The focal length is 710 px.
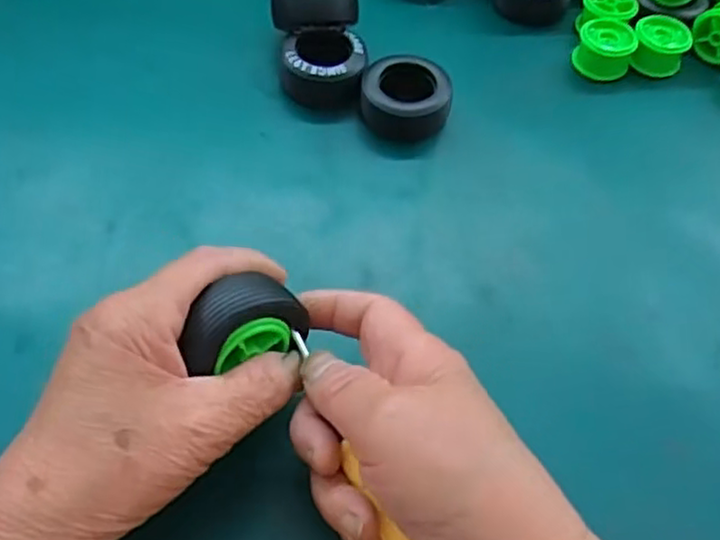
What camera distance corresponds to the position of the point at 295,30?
402 mm

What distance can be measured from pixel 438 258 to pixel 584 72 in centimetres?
17.4

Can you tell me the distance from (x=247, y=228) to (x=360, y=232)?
5.5cm

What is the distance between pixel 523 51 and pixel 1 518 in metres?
0.377

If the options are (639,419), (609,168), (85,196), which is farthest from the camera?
(609,168)

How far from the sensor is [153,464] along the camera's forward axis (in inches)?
8.48

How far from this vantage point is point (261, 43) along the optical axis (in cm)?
42.5

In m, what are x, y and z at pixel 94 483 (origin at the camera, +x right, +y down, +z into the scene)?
(-0.077, 0.062, 0.207)

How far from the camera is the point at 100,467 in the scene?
8.22 inches

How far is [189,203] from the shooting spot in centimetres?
35.0

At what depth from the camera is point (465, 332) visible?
31.9 cm

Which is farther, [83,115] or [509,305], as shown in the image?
[83,115]

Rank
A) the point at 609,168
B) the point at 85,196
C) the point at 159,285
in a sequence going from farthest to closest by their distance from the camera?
the point at 609,168 > the point at 85,196 > the point at 159,285

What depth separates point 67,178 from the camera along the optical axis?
35.7 cm

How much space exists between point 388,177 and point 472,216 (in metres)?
0.049

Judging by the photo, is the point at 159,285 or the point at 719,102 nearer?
the point at 159,285

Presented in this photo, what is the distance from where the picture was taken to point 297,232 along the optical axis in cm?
34.4

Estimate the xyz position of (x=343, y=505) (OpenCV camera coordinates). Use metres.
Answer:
(-0.005, 0.077, 0.231)

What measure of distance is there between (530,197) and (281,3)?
0.178 metres

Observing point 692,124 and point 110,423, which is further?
point 692,124

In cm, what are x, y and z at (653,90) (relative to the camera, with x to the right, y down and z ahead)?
(17.9, -11.0, 42.8)

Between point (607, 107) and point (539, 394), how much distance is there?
19.8cm

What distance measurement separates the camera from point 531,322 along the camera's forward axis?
0.327m
